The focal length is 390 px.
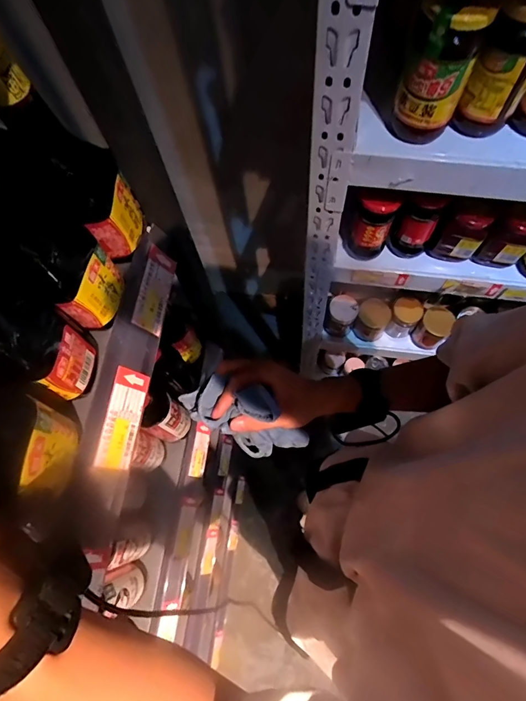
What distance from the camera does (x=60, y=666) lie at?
0.184m

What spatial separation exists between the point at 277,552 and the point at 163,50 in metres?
1.419

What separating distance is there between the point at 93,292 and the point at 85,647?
25.2 centimetres

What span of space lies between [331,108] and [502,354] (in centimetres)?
29.8

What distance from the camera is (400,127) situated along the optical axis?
0.440 m

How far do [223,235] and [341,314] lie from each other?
1.887 feet

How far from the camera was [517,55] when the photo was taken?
36.7 cm

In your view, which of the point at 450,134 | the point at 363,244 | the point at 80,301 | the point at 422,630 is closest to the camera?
the point at 422,630

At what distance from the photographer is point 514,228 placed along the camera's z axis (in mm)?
578

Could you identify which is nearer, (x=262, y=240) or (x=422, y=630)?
(x=422, y=630)

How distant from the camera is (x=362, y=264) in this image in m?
0.672

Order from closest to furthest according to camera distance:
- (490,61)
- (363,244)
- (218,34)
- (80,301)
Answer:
(80,301), (490,61), (363,244), (218,34)

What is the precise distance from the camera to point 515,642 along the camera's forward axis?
184 mm

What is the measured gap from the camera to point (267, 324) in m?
1.584

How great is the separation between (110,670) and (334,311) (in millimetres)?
800

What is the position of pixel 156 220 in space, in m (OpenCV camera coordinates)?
(-0.115, -0.141, 0.433)

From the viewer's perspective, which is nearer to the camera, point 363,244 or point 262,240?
point 363,244

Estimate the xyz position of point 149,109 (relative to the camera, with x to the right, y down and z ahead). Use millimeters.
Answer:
(-248, -527, 882)

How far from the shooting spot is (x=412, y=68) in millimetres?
384

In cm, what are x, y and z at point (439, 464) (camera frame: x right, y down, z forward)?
(15.0, 9.7, 32.0)

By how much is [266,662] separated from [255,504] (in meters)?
0.495

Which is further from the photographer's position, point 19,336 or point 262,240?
point 262,240

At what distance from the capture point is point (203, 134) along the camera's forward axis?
948 mm
